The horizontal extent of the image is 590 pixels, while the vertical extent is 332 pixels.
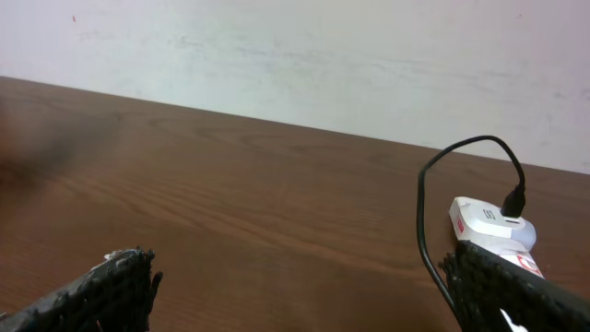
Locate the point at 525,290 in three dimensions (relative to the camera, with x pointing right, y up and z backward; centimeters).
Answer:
(5.1, -2.7, -6.4)

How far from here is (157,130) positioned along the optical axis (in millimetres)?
580

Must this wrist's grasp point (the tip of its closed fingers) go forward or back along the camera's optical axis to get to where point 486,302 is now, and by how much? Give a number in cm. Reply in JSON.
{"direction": "back", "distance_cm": 2.4}

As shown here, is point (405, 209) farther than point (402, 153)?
No

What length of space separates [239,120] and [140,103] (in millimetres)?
253

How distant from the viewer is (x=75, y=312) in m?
0.066

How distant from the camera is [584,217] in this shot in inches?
16.60

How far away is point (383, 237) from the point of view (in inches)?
14.24

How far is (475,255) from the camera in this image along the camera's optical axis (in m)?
0.080

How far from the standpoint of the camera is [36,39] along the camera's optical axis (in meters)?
0.714

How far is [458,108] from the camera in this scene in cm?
55.4

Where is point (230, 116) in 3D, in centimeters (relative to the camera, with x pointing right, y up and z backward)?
(-13.6, 10.6, -66.3)

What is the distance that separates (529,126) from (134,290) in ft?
2.184

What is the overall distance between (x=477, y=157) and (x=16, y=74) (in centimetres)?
112.3

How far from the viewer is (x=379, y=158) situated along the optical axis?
0.541 metres

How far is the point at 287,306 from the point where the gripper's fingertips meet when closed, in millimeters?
204

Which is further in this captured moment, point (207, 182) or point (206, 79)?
point (206, 79)

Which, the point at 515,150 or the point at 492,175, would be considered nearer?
the point at 492,175

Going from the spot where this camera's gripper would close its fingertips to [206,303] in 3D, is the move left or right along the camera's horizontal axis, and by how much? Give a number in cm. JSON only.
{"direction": "left", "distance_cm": 7.9}

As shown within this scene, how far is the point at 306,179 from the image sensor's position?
46.5cm

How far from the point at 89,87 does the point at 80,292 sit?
2.763ft

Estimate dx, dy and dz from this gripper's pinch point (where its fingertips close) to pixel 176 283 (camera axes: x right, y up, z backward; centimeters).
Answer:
(-11.2, -8.1, -19.5)

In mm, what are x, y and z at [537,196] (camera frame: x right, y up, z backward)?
(382, -50, -460)

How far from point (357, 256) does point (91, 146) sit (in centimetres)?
47.6

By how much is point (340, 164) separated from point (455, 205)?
0.191 meters

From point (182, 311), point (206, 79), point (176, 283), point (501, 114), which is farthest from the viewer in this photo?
point (206, 79)

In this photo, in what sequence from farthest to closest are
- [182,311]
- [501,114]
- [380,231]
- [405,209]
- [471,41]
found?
[501,114] > [471,41] > [405,209] > [380,231] > [182,311]
